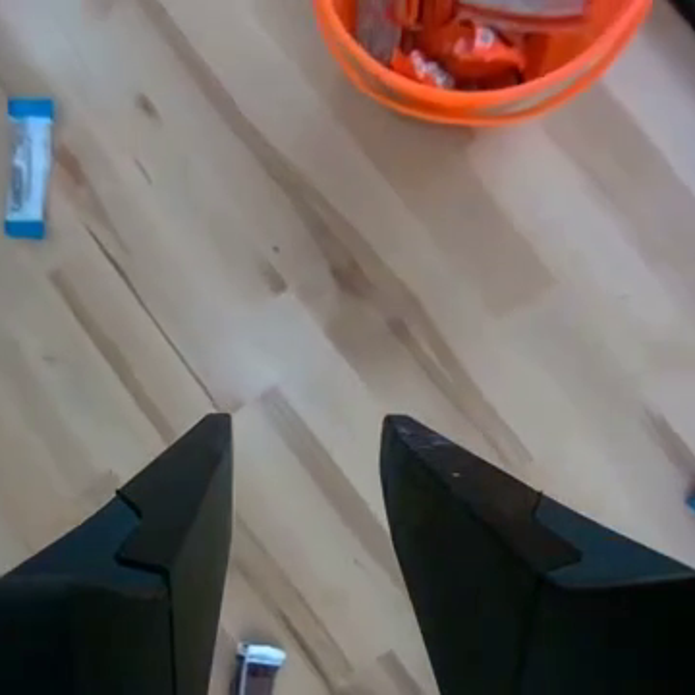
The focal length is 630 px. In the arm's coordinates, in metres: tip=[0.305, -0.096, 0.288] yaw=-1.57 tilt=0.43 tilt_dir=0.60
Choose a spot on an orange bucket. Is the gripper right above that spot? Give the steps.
Orange bucket: pixel (483, 60)
Going straight down, the gripper lands at: (397, 373)
Error right in the image ≈ 0.045 m
Error up in the image ≈ 0.155 m
Image right, in the arm's axes = (cos(yaw), sin(yaw)) = (cos(-1.57), sin(-1.57)) = (0.001, -1.000)
Image up, in the arm's axes = (-sin(yaw), cos(yaw)) = (1.000, 0.001)
Move = error right × image right + error up × image up = 0.045 × (0.001, -1.000) + 0.155 × (1.000, 0.001) = (0.155, -0.045) m
Goal = tip + move = (0.305, -0.096) + (0.155, -0.045) = (0.460, -0.141) m
Distance to move = √(0.155² + (-0.045)²) = 0.161 m
Lined up (within 0.02 m)? 0.161 ≥ 0.02, so no
